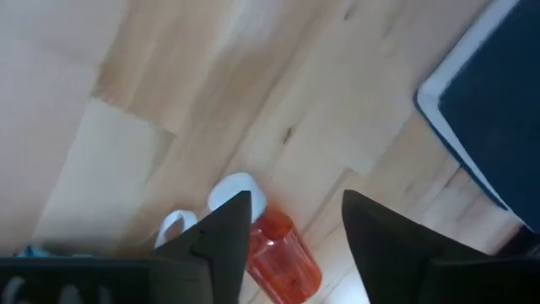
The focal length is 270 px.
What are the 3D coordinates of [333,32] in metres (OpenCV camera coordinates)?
(0.035, -0.068, 0.153)

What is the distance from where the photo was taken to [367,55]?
0.539 feet

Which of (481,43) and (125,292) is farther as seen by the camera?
(481,43)

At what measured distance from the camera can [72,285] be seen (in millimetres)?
35

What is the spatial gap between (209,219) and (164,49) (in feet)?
0.313

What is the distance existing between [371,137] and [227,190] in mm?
106

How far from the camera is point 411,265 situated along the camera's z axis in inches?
2.41

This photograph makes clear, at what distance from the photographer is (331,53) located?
157 mm

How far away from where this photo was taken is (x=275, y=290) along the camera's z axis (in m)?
0.192

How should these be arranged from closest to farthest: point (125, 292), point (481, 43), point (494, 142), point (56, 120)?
point (125, 292), point (56, 120), point (481, 43), point (494, 142)

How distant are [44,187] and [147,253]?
7.1cm

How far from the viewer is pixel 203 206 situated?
0.177m

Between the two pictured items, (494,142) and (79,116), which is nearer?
(79,116)

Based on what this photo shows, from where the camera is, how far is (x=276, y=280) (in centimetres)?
18.8

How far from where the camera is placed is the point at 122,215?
0.164 m

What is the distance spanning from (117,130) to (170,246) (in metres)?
0.105

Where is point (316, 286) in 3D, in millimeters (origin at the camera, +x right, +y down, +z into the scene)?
(34, 99, 202)
